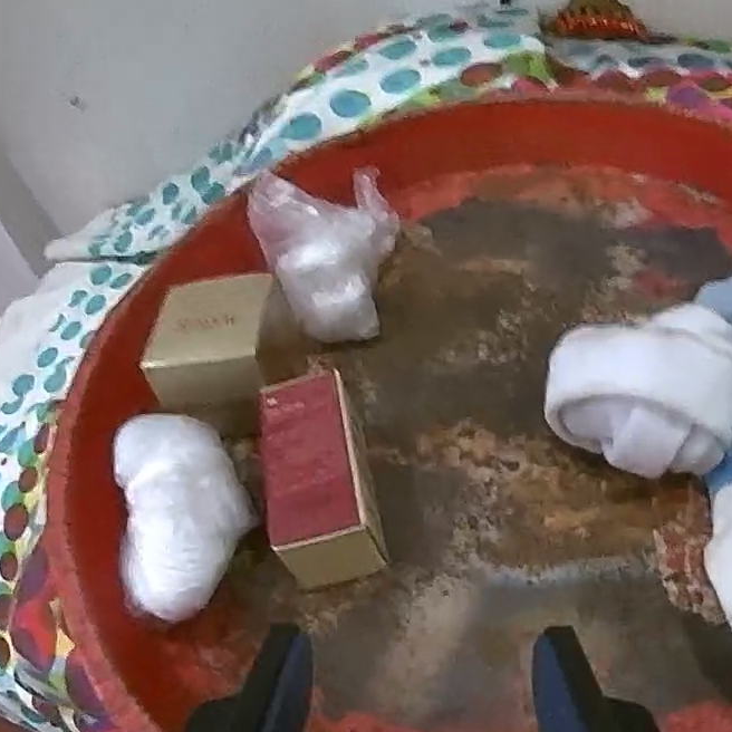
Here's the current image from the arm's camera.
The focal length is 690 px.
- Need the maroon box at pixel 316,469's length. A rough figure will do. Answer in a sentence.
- It comes to about 7 cm.
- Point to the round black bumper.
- I can't spot any round black bumper.
